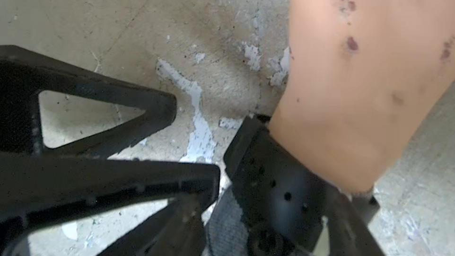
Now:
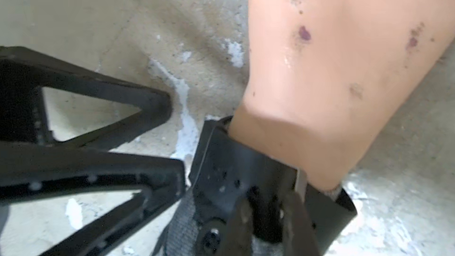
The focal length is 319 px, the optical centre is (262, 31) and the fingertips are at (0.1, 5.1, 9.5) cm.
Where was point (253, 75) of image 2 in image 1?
[295, 81]
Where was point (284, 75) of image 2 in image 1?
[331, 82]
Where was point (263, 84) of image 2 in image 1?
[308, 91]
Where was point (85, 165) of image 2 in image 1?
[136, 177]
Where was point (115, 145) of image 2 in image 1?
[118, 150]
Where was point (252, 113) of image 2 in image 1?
[295, 119]
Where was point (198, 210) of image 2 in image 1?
[245, 213]
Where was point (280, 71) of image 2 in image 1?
[327, 78]
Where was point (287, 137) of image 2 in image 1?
[333, 143]
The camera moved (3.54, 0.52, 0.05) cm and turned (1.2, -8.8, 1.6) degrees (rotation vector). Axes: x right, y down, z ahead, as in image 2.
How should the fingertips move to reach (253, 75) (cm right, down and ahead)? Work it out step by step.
Same point in image 1: (295, 81)
Lens distortion: small
Corrected for the turn = (295, 81) rotated by (-1.2, 8.8, -1.6) degrees = (347, 88)
Disparity in x = 347 - 253 = 94 px
Pixels from centre = 347 - 262 = 85 px
Depth = (focal length * move right - pixels from centre * move ahead) / disparity = (319 * 3.54 - 85 * 0.05) / 94 = (1129.26 - 4.25) / 94 = 1125.01 / 94 = 12.0 cm
Right of the camera: about -0.3 cm
Down from the camera: about 1.5 cm
Offset = (right, down, depth) - fingertips = (-0.3, 1.5, 12.0) - (0.1, 5.1, 9.5) = (-0.4, -3.6, 2.5) cm
If I closed now, would that point be between the fingertips? no
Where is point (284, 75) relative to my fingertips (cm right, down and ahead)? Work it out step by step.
Same point in image 1: (331, 82)
Lens distortion: small
Corrected for the turn = (331, 82) rotated by (-1.2, 8.8, -1.6) degrees = (386, 89)
Disparity in x = 386 - 284 = 102 px
Pixels from centre = 386 - 262 = 124 px
Depth = (focal length * move right - pixels from centre * move ahead) / disparity = (319 * 3.54 - 124 * 0.05) / 102 = (1129.26 - 6.2) / 102 = 1123.06 / 102 = 11.0 cm
Right of the camera = (x - centre x) * depth / focal length = (284 - 262) * 11.0 / 319 = 0.8 cm
Down from the camera = (y - centre y) * depth / focal length = (75 - 31) * 11.0 / 319 = 1.5 cm
Offset = (right, down, depth) - fingertips = (0.8, 1.5, 11.0) - (0.1, 5.1, 9.5) = (0.7, -3.6, 1.5) cm
If I closed now, would that point be between the fingertips? no
